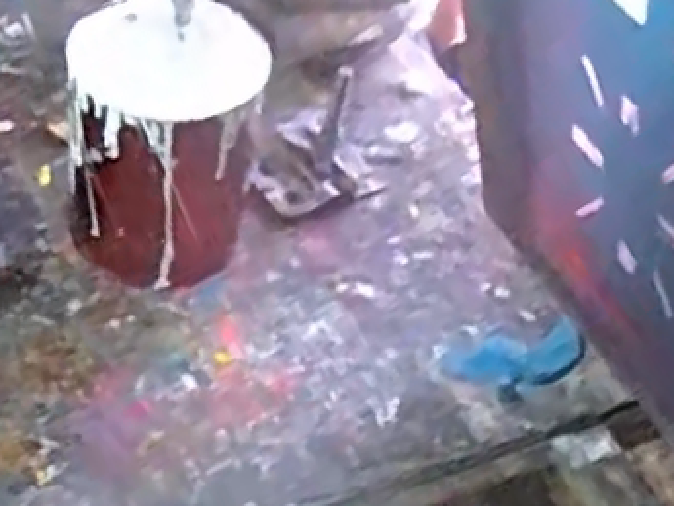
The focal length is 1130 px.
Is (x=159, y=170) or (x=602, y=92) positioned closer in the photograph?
(x=602, y=92)

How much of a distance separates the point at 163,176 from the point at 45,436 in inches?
6.22

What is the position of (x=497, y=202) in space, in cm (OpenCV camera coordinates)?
(8.7, -2.7, 65.9)

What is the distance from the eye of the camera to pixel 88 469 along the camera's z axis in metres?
0.59

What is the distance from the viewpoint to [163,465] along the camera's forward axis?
1.984ft

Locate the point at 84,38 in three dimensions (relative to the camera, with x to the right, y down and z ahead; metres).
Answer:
(-0.148, -0.126, 0.661)

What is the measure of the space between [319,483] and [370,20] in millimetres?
381

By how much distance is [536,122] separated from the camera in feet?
1.86

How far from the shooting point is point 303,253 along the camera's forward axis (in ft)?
2.42

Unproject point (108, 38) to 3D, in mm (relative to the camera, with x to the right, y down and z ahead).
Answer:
(-135, -126, 664)

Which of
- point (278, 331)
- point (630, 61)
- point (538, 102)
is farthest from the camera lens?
point (278, 331)

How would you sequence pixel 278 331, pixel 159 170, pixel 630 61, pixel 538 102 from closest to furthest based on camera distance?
pixel 630 61 → pixel 538 102 → pixel 159 170 → pixel 278 331

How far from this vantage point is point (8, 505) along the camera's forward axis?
56.6 centimetres

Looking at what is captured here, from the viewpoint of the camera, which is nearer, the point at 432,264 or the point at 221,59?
the point at 221,59

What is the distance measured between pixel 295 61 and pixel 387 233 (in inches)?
6.64

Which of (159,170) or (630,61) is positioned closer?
(630,61)

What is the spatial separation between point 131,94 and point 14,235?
0.393 ft

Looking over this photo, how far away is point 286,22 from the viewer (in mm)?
846

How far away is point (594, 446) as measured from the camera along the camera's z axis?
0.69 metres

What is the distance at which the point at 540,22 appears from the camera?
19.47 inches

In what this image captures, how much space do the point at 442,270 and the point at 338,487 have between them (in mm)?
191

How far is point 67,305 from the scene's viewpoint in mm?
673

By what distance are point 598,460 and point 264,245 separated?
242mm
